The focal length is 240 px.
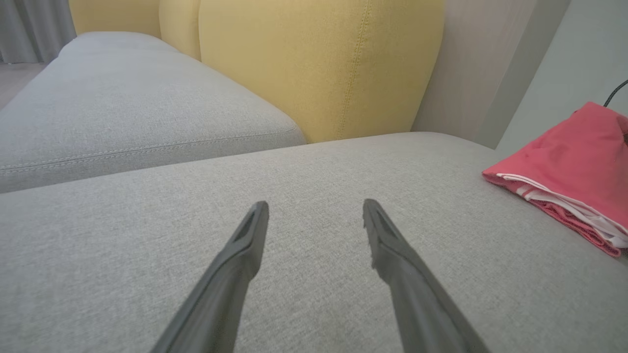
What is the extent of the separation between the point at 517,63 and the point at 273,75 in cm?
61.1

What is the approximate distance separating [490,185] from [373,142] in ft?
0.59

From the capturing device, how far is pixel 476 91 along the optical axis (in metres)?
0.57

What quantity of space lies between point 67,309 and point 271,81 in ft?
2.26

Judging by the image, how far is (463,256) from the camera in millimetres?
181

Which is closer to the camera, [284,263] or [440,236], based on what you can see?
[284,263]

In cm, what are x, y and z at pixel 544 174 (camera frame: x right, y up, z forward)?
(28.8, 1.6, 28.9)

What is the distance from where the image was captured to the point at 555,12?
0.53 meters

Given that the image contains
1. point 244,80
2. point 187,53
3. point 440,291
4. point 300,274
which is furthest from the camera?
point 187,53

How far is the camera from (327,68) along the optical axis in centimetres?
51.1

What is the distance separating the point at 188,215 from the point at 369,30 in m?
0.46

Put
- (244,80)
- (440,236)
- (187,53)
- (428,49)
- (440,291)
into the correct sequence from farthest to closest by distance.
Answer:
1. (187,53)
2. (244,80)
3. (428,49)
4. (440,236)
5. (440,291)

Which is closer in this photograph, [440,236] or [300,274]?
[300,274]

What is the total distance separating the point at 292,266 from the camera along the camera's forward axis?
0.15 meters

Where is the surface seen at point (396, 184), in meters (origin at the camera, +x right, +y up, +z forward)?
(0.091, 0.004, 0.264)

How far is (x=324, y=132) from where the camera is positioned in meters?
0.57

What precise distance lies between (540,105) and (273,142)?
77.2 centimetres

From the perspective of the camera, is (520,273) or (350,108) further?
(350,108)

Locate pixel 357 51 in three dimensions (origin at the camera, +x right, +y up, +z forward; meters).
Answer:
(0.085, 0.268, 0.467)

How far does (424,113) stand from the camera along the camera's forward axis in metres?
0.68

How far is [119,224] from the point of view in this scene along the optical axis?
0.544ft

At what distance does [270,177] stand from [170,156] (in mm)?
233

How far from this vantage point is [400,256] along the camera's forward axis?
0.238 ft
